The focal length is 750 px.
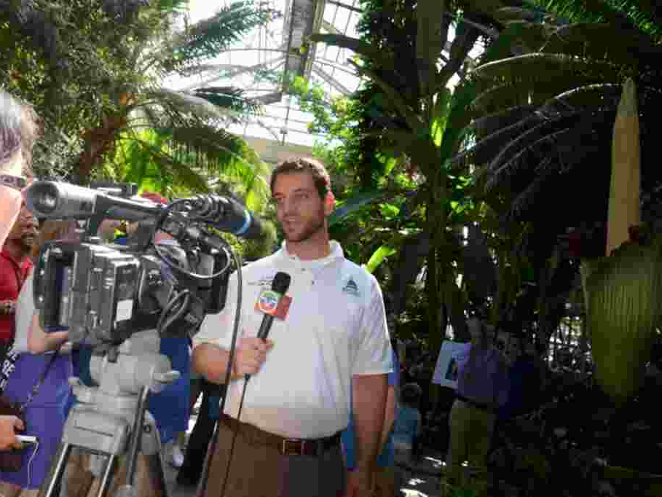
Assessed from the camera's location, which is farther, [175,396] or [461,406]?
[461,406]

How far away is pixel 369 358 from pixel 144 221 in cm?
124

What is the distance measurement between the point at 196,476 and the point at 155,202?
3.74m

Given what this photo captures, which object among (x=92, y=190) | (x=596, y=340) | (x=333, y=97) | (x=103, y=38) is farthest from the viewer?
(x=333, y=97)

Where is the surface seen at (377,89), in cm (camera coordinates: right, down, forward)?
(69, -233, 1102)

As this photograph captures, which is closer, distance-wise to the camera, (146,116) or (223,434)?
(223,434)

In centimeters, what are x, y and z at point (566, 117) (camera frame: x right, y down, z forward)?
(196, -109, 623)

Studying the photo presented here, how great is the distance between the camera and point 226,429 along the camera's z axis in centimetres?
292

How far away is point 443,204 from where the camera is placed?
9162 mm

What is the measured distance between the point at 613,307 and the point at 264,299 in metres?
2.31

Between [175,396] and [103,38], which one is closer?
[175,396]

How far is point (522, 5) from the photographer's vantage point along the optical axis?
28.3ft

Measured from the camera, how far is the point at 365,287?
3.02m

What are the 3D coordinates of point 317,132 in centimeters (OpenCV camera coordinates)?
(-36, -300, 1931)

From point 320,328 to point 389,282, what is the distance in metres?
6.49

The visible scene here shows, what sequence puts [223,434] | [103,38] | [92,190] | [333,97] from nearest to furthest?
[92,190], [223,434], [103,38], [333,97]

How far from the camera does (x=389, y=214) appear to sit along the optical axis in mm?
10969

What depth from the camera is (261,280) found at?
3.01 metres

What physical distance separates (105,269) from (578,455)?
4.79 metres

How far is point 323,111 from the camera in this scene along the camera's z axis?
18609 mm

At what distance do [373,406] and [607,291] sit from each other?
1.68 meters

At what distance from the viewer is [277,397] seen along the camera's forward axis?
9.15 feet

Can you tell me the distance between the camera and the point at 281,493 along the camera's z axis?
2.77 meters
